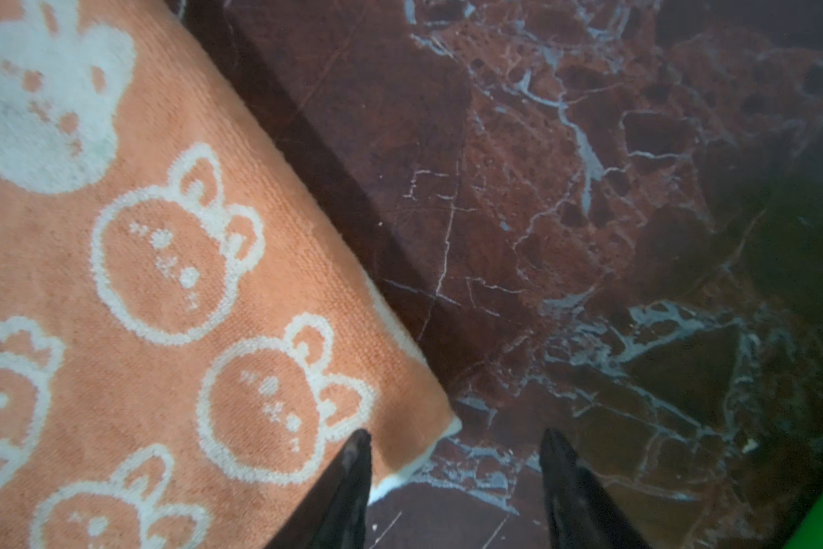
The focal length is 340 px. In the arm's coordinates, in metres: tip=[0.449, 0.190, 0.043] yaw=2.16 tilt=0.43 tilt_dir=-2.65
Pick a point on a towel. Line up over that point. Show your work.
Towel: pixel (201, 343)
Spot straight below the gripper: (445, 409)
Gap right in the picture ≈ -0.083 m
Gap up in the picture ≈ 0.020 m
Picture right, in the arm's axes = (cos(yaw), sin(yaw)) = (cos(2.16), sin(2.16)) = (-0.556, 0.831)
Picture up, in the arm's axes = (-sin(yaw), cos(yaw)) = (-0.831, -0.556)
Move = gap right × picture right + gap up × picture up = -0.083 × (-0.556, 0.831) + 0.020 × (-0.831, -0.556) = (0.030, -0.080) m
New position = tip + move = (0.449, 0.190) + (0.030, -0.080) = (0.479, 0.110) m
Length of the move = √(0.030² + (-0.080)²) = 0.085 m
Lined up to begin with (within 0.02 m)? 0.085 ≥ 0.02, so no
